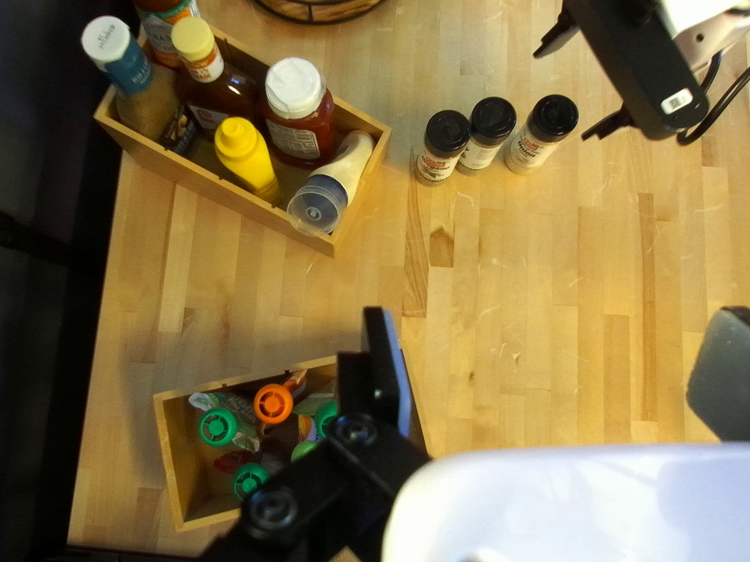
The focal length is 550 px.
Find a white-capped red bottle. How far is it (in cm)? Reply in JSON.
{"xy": [300, 116], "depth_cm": 52.4}
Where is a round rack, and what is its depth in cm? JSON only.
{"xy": [319, 19], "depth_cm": 67.9}
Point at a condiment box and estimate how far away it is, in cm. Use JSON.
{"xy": [172, 168], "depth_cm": 60.7}
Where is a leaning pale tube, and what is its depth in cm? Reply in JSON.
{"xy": [349, 163], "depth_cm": 56.8}
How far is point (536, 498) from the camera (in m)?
0.074
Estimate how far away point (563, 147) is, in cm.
65.6
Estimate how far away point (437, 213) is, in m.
0.651
